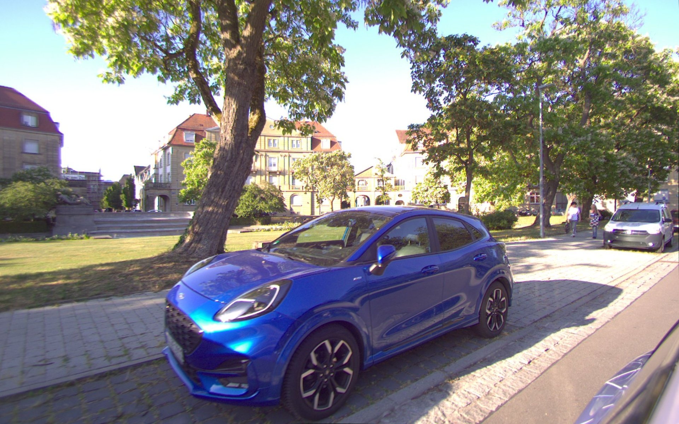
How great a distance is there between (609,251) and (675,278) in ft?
14.9

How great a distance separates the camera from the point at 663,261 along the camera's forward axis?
1024 cm

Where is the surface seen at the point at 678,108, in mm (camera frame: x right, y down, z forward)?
(23899, -6651, 24408)

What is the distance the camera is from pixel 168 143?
7034 centimetres

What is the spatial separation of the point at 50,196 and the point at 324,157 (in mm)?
36824

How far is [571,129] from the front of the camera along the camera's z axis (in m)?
20.1

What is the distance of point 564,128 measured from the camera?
1986 cm

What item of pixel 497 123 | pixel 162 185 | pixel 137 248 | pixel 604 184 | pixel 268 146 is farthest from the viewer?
pixel 268 146

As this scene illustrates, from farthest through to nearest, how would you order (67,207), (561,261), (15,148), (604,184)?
(15,148) > (67,207) > (604,184) > (561,261)

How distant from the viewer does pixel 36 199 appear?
33.8 meters

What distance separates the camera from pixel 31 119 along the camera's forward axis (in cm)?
5738

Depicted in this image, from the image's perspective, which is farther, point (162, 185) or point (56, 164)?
point (162, 185)

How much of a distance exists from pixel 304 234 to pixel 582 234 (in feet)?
61.5

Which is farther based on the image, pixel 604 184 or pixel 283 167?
pixel 283 167

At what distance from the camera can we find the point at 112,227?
39371 millimetres

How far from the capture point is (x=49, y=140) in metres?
58.9

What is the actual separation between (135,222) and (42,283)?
39232mm

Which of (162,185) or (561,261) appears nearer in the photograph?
(561,261)

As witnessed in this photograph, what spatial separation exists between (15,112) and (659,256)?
78.3m

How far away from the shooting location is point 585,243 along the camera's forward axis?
14108 mm

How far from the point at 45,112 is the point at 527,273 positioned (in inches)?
3003

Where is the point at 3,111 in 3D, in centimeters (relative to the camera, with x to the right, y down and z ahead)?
(-5229, -1473, 5543)

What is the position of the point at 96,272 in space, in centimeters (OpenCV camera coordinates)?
(-444, 116, 654)
